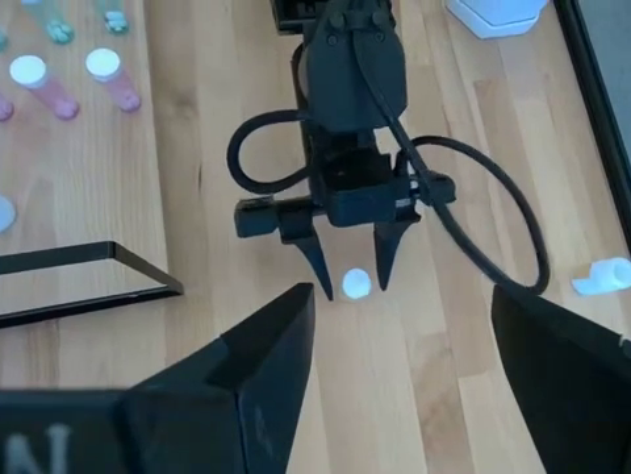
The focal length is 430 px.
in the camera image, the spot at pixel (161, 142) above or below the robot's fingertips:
above
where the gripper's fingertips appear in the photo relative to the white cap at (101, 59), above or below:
below
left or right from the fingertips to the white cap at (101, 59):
left
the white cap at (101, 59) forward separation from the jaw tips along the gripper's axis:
0.29 meters
